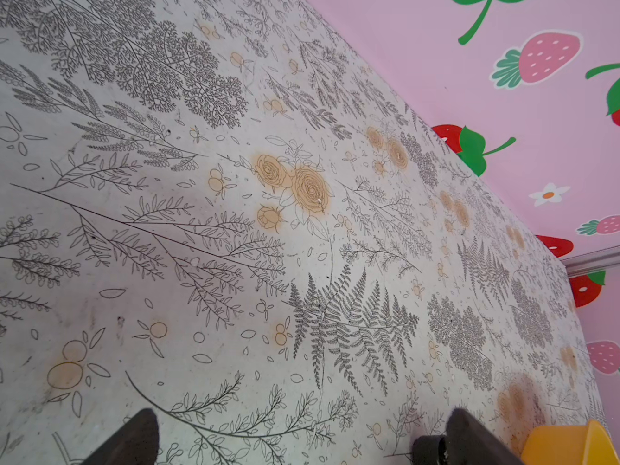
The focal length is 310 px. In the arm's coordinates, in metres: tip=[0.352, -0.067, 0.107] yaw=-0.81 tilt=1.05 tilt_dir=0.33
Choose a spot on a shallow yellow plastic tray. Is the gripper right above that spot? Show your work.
Shallow yellow plastic tray: pixel (569, 455)
Where the gripper would land: (191, 418)
Error right in the image ≈ 0.372 m
Error up in the image ≈ -0.040 m
Image right, in the arm's axes = (cos(yaw), sin(yaw)) = (cos(-0.81), sin(-0.81)) = (0.689, -0.724)
Image up, in the arm's axes = (-sin(yaw), cos(yaw)) = (0.724, 0.689)
Move = error right * image right + error up * image up = 0.372 * (0.689, -0.724) + (-0.040) * (0.724, 0.689) = (0.227, -0.297) m
Goal = tip + move = (0.352, -0.067) + (0.227, -0.297) = (0.579, -0.364) m
Distance to move = sqrt(0.227^2 + (-0.297)^2) = 0.374 m
Lined up (within 0.02 m)? 0.374 >= 0.02, so no
